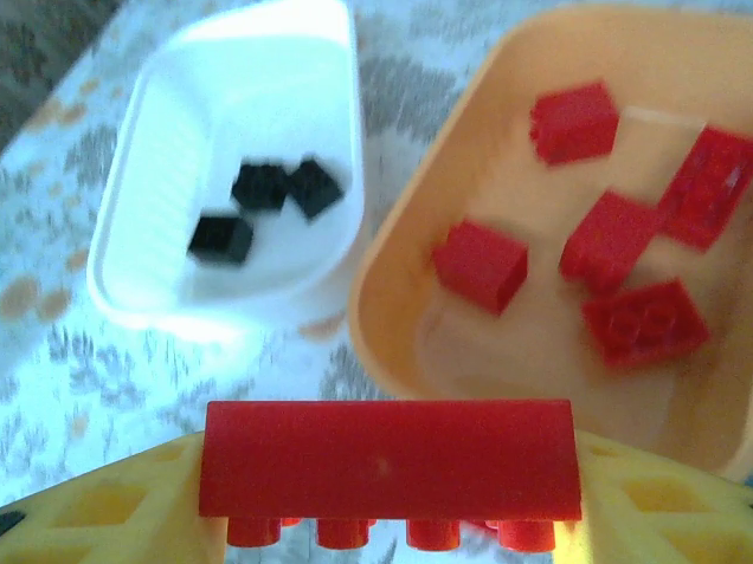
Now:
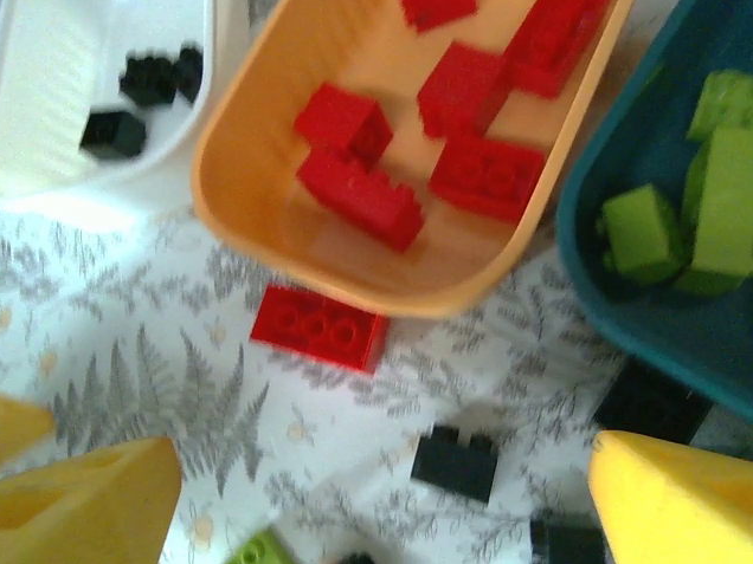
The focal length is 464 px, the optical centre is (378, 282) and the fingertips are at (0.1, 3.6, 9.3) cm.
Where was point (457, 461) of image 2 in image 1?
out of view
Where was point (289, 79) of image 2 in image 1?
[432, 214]
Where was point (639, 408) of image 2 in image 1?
out of view
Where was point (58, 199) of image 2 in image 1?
[181, 318]
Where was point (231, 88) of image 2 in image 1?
[385, 228]
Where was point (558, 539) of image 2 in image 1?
out of view
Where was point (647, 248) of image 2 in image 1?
out of view
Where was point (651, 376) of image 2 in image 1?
out of view
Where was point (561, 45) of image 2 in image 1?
[715, 199]
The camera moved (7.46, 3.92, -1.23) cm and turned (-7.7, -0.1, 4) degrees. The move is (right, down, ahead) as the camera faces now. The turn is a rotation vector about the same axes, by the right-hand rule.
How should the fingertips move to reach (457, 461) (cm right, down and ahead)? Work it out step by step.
In image 1: out of view, so can't triangulate
Estimated depth ≈ 18.1 cm
Right of the camera = (x - centre x) * depth / focal length = (457 - 378) * 18.1 / 464 = 3.1 cm
Down from the camera = (y - centre y) * depth / focal length = (461 - 282) * 18.1 / 464 = 7.0 cm
From the fingertips = (right, down, depth) - fingertips = (3.1, 7.0, 18.1) - (0.1, 3.6, 9.3) = (3.0, 3.4, 8.8) cm
Between the fingers? no
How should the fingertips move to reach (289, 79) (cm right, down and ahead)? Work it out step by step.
In image 1: (432, 214)
Lens distortion: small
Corrected for the turn = (432, 214) rotated by (7.7, 0.1, -4) degrees = (427, 145)
Shift in x = 427 - 289 = 138 px
Pixels from centre = 427 - 378 = 49 px
Depth = (focal length * move right - pixels from centre * move ahead) / shift = (464 * 7.46 - 49 * (-1.23)) / 138 = (3461.44 - (-60.27)) / 138 = 3521.71 / 138 = 25.5 cm
Right of the camera = (x - centre x) * depth / focal length = (289 - 378) * 25.5 / 464 = -4.9 cm
Down from the camera = (y - centre y) * depth / focal length = (79 - 282) * 25.5 / 464 = -11.2 cm
From the fingertips = (right, down, depth) - fingertips = (-4.9, -11.2, 25.5) - (0.1, 3.6, 9.3) = (-5.0, -14.8, 16.2) cm
Between the fingers? no
